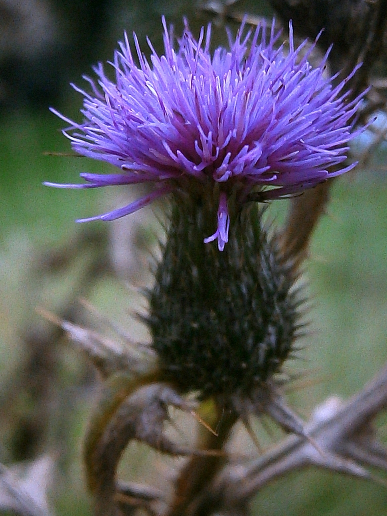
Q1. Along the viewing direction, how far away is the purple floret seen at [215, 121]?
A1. 11.0cm

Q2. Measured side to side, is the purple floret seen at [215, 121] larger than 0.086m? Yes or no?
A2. no

